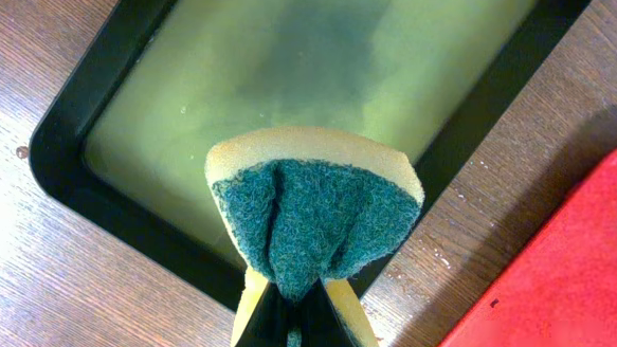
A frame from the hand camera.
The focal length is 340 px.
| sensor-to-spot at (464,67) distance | 216 millimeters |
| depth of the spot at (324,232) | 82 millimeters |
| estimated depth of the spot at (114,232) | 178 millimeters |
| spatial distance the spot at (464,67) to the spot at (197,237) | 199 millimeters |
